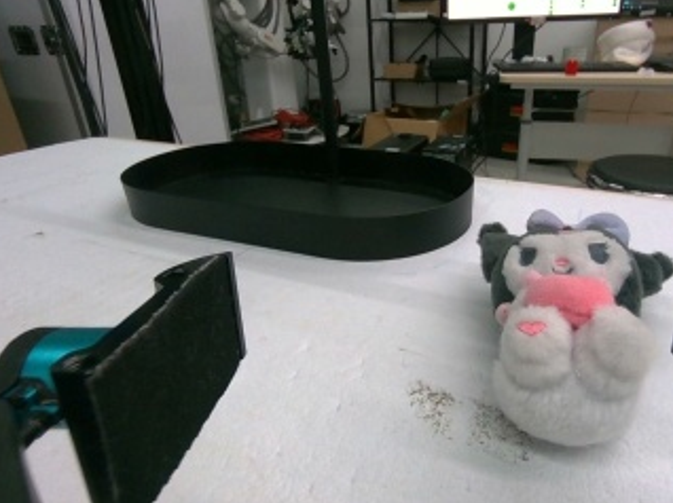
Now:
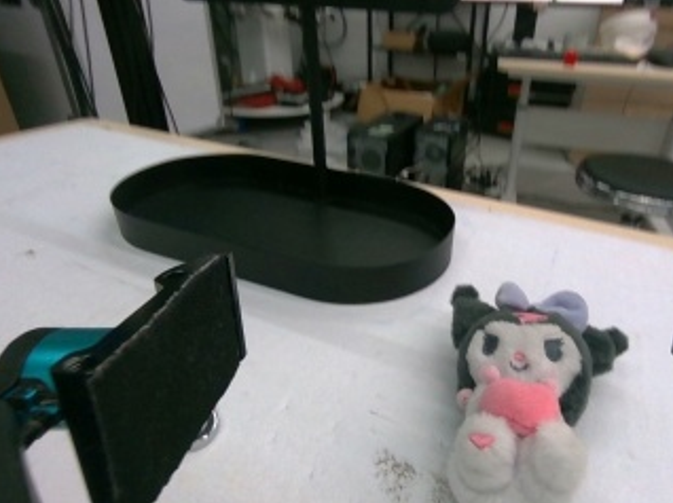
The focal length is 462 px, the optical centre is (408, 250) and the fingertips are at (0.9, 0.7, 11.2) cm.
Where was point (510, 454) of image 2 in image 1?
[567, 340]
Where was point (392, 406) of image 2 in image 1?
[423, 343]
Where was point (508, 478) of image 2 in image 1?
[566, 368]
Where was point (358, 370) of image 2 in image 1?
[383, 314]
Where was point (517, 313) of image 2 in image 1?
[553, 230]
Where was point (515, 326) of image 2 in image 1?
[553, 236]
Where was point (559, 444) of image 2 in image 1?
[622, 323]
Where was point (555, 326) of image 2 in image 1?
[597, 232]
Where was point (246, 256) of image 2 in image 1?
[260, 222]
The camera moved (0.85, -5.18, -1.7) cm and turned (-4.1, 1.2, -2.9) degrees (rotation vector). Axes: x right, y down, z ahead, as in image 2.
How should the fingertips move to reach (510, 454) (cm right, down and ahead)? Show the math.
Same point in image 1: (567, 340)
Lens distortion: small
Corrected for the turn = (567, 340) rotated by (4.1, -1.2, 2.9) degrees = (551, 313)
Parallax in y = 313 - 454 = -141 px
Pixels from centre = 313 - 250 = 63 px
Depth = (focal length * move down - pixels from centre * move ahead) / parallax = (462 * (-5.18) - 63 * (-1.7)) / (-141) = (-2393.16 - (-107.1)) / (-141) = -2286.06 / (-141) = 16.2 cm
Right of the camera = (x - centre x) * depth / focal length = (510 - 408) * 16.2 / 462 = 3.6 cm
Down from the camera = (y - centre y) * depth / focal length = (454 - 250) * 16.2 / 462 = 7.2 cm
From the fingertips = (right, down, depth) - fingertips = (3.6, 7.2, 16.2) - (0.9, 0.7, 11.2) = (2.7, 6.5, 5.0) cm
Between the fingers? no
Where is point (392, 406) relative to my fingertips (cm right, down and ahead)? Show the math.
Same point in image 1: (423, 343)
Lens distortion: small
Corrected for the turn = (423, 343) rotated by (4.1, -1.2, 2.9) degrees = (409, 309)
Parallax in y = 309 - 406 = -97 px
Pixels from centre = 309 - 250 = 59 px
Depth = (focal length * move down - pixels from centre * move ahead) / parallax = (462 * (-5.18) - 59 * (-1.7)) / (-97) = (-2393.16 - (-100.3)) / (-97) = -2292.86 / (-97) = 23.6 cm
Right of the camera = (x - centre x) * depth / focal length = (392 - 408) * 23.6 / 462 = -0.8 cm
Down from the camera = (y - centre y) * depth / focal length = (406 - 250) * 23.6 / 462 = 8.0 cm
From the fingertips = (right, down, depth) - fingertips = (-0.8, 8.0, 23.6) - (0.9, 0.7, 11.2) = (-1.7, 7.3, 12.4) cm
Between the fingers? no
